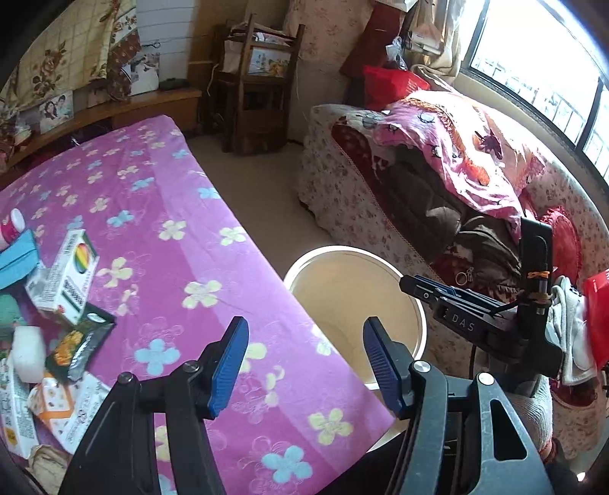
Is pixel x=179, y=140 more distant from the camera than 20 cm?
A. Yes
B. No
A
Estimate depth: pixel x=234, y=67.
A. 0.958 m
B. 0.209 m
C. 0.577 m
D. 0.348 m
A
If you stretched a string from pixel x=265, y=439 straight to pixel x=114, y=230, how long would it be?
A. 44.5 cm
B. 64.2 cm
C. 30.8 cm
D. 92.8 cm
C
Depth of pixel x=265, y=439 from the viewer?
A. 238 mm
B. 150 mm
B
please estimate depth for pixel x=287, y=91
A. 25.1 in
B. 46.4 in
B
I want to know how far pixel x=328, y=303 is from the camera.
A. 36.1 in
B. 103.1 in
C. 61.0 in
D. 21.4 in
D
